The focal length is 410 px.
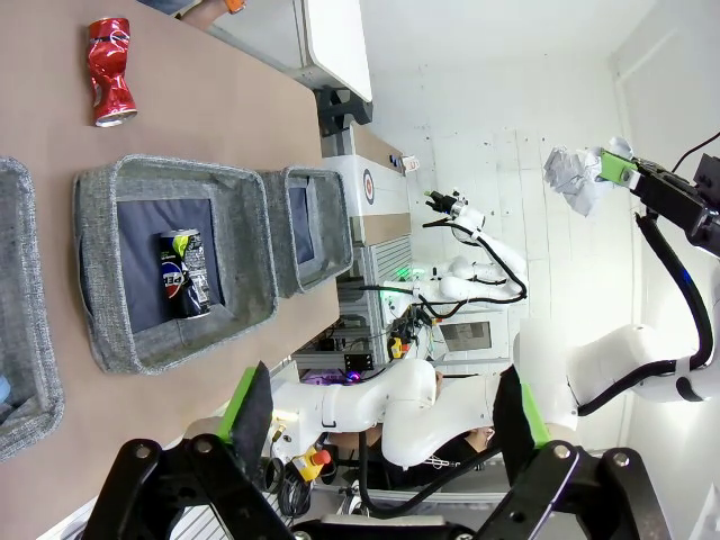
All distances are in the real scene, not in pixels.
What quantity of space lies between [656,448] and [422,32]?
142.16 inches

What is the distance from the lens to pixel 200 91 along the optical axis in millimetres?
559

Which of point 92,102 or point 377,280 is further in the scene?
point 377,280

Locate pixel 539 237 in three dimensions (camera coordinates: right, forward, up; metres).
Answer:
(1.418, 3.101, 0.305)

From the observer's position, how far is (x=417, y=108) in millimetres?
3201

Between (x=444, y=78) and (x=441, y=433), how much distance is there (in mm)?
3055

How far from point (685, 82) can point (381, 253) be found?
2.191 meters

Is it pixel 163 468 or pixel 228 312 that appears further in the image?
pixel 228 312

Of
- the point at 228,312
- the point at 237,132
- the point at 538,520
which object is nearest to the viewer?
the point at 538,520

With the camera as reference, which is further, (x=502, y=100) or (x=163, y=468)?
(x=502, y=100)

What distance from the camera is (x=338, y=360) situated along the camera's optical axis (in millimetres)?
2073

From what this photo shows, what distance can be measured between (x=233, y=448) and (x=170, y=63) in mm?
578

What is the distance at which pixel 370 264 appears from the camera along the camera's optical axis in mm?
1954

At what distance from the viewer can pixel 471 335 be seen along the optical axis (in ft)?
9.386

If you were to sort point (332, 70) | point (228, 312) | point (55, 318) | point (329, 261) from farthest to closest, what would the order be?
point (332, 70) > point (329, 261) > point (228, 312) > point (55, 318)

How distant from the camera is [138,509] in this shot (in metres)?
0.075

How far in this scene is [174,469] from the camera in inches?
3.50

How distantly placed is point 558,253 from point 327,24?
2.650m

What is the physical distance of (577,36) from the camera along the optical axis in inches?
91.88

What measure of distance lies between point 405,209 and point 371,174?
2.566 feet

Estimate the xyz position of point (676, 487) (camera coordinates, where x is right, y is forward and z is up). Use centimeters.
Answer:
(225.9, 203.0, -153.4)

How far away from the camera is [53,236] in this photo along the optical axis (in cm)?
32.8

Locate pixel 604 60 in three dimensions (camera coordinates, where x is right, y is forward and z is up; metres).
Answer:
(1.972, 2.614, 1.766)
